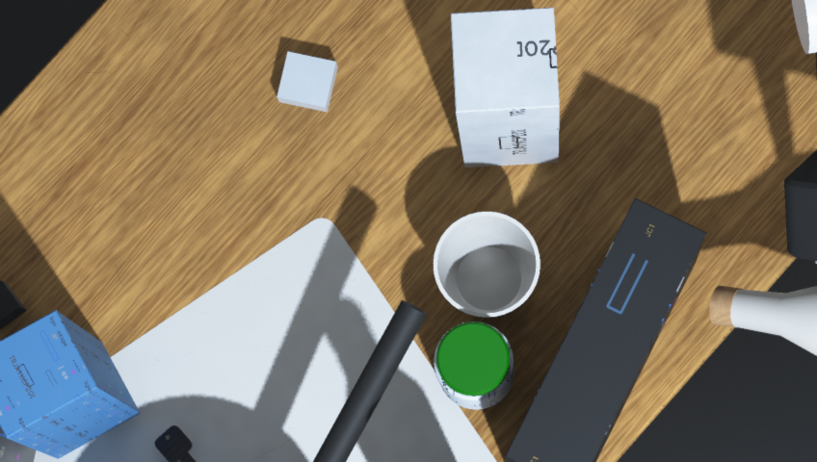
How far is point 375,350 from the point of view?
78.31 inches

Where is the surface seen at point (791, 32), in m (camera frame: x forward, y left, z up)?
(2.146, -0.307, 0.159)

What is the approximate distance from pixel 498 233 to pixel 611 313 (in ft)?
0.520

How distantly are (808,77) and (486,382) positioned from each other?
1.230 ft

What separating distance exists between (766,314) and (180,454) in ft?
1.568

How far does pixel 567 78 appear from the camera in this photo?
2.150m

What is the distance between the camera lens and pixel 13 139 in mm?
2165

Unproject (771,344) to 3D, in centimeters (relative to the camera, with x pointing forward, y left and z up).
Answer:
(298.4, -40.4, -12.6)

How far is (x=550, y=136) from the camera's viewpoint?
6.658ft

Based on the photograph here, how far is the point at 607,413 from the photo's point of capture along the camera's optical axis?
1954 millimetres

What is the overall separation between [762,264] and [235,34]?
18.20 inches

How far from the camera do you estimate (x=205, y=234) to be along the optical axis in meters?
2.145

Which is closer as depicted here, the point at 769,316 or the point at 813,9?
the point at 813,9

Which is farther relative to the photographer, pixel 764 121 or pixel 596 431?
pixel 764 121

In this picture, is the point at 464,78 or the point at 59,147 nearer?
the point at 464,78

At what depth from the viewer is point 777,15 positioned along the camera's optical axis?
2149 mm

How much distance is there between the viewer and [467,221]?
205.8 centimetres
